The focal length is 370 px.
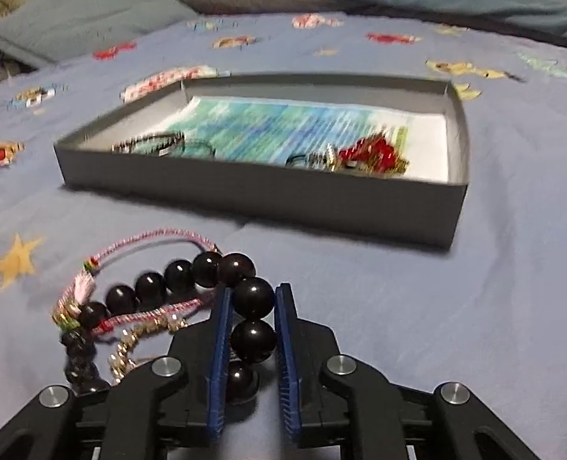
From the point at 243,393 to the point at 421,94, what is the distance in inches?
11.58

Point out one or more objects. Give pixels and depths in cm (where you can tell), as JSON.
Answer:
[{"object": "grey tray", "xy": [266, 199], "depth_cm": 19.3}, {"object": "pink cord bracelet", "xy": [135, 244]}, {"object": "small gold chain", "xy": [127, 348]}, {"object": "bedspread", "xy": [522, 295], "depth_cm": 13.7}, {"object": "pillow", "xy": [82, 15], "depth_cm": 82.5}]

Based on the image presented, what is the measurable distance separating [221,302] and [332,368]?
4.2 cm

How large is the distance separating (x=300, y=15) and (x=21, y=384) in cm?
113.9

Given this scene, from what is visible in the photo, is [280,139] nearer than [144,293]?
No

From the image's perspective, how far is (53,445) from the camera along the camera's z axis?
4.8 cm

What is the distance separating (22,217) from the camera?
23.0 centimetres

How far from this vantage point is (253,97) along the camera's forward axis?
0.366 meters

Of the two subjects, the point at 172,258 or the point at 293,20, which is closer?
the point at 172,258

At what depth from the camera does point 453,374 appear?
0.115 metres

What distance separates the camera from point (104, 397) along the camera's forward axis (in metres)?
0.070

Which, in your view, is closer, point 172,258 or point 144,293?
point 144,293

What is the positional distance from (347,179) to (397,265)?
0.151 feet

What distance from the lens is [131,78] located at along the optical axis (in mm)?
535

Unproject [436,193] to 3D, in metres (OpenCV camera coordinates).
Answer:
(0.068, -0.015, 0.153)

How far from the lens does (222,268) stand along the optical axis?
0.128 m

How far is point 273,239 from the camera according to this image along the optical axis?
185 millimetres

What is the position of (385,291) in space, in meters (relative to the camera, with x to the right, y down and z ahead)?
(0.044, 0.026, 0.151)
